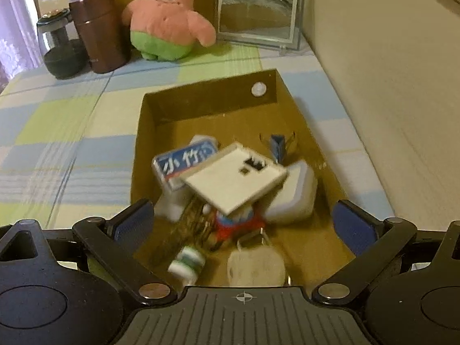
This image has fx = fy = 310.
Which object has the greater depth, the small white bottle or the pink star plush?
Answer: the pink star plush
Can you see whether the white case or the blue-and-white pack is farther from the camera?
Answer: the blue-and-white pack
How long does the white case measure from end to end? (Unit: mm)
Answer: 67 millimeters
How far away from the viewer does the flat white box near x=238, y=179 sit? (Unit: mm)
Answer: 329 millimeters
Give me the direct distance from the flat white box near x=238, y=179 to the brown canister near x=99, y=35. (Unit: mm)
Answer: 505 millimeters
